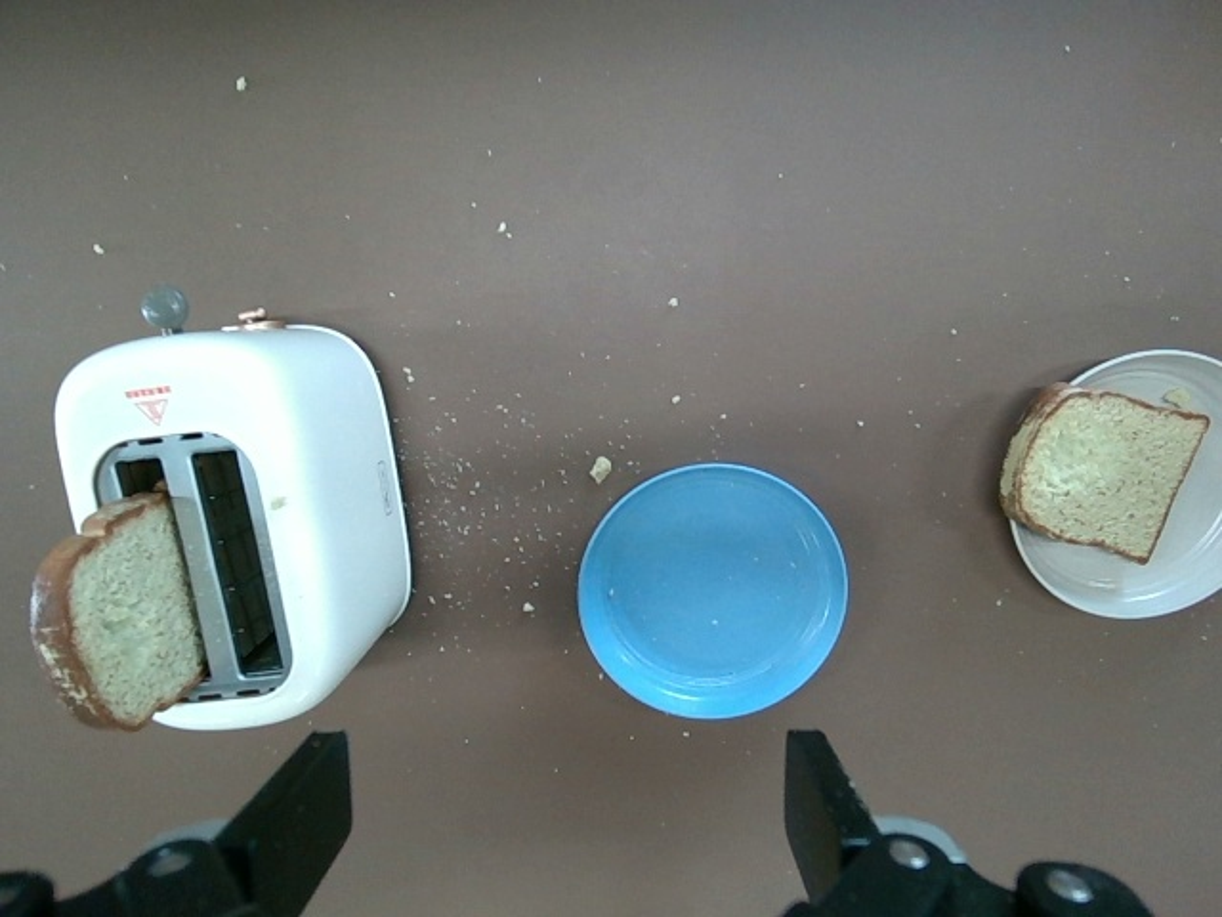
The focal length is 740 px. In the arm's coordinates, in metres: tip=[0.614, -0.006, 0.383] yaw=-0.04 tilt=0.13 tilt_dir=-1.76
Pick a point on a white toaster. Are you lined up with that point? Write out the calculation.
White toaster: at (316, 478)
Going straight down, the gripper lands at: (613, 439)
Offset right in the picture ≈ -0.159 m
Offset up in the picture ≈ 0.007 m, after correcting for the viewing angle (in raw pixels, the point is below the landing spot)
Picture right, in the arm's axes = (cos(yaw), sin(yaw)) = (cos(-0.04), sin(-0.04)) = (0.999, -0.040)
Picture up, in the arm's axes = (-sin(yaw), cos(yaw)) = (0.040, 0.999)
Move = offset right × picture right + offset up × picture up = -0.159 × (0.999, -0.040) + 0.007 × (0.040, 0.999) = (-0.159, 0.013) m
Target = tip + move = (0.614, -0.006) + (-0.159, 0.013) = (0.455, 0.007) m
Distance to move = √((-0.159)² + 0.013²) = 0.160 m
Lined up (within 0.02 m)? 0.160 ≥ 0.02, so no
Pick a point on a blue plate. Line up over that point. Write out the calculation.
Blue plate: at (713, 589)
Going straight down, the gripper lands at: (613, 439)
Offset right in the picture ≈ 0.075 m
Offset up in the picture ≈ -0.115 m
Picture right, in the arm's axes = (cos(yaw), sin(yaw)) = (cos(-0.04), sin(-0.04)) = (0.999, -0.040)
Picture up, in the arm's axes = (-sin(yaw), cos(yaw)) = (0.040, 0.999)
Move = offset right × picture right + offset up × picture up = 0.075 × (0.999, -0.040) + (-0.115) × (0.040, 0.999) = (0.070, -0.118) m
Target = tip + move = (0.614, -0.006) + (0.070, -0.118) = (0.684, -0.124) m
Distance to move = √(0.070² + (-0.118)²) = 0.137 m
Lined up already (within 0.02 m)? 0.137 ≥ 0.02, so no
